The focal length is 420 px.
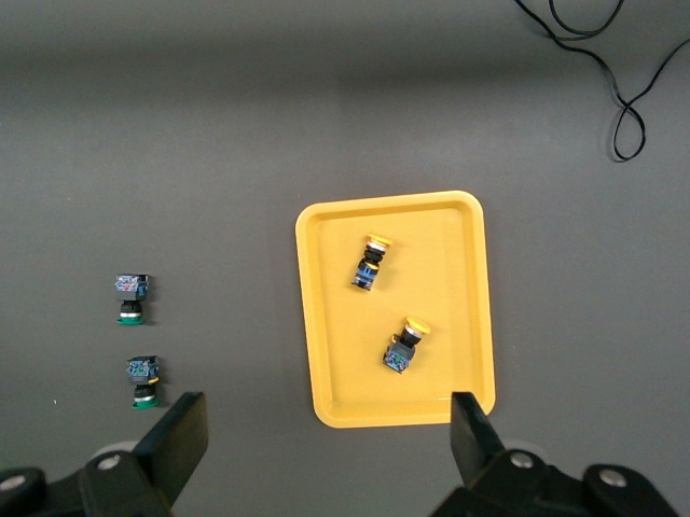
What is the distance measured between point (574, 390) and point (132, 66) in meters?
0.828

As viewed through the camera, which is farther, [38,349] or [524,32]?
[38,349]

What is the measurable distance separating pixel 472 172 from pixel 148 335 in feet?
1.848

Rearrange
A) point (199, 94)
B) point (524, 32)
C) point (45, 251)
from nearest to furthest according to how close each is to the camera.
point (524, 32), point (199, 94), point (45, 251)

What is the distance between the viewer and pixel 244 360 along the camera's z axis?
2.155ft

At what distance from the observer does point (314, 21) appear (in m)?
0.604

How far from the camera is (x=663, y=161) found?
574 millimetres

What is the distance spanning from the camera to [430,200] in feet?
1.908

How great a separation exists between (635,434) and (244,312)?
61.2cm

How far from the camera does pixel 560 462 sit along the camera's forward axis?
622 mm

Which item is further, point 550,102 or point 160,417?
point 160,417

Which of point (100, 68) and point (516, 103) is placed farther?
point (100, 68)

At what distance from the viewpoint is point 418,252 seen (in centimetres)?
61.4

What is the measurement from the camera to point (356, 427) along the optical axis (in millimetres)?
618

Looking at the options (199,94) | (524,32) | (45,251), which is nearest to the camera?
(524,32)

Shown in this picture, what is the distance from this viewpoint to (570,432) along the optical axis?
2.023ft

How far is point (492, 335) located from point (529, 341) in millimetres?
55

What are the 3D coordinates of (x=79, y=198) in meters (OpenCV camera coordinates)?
(-0.429, -0.098, 0.661)

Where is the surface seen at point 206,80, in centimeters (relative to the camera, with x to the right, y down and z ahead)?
(-21.4, -27.2, 62.6)

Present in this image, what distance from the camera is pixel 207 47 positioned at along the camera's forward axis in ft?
2.041

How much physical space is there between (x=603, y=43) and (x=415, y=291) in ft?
1.411

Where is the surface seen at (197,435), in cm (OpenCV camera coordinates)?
(-5.2, 6.1, 14.4)

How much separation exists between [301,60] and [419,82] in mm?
176
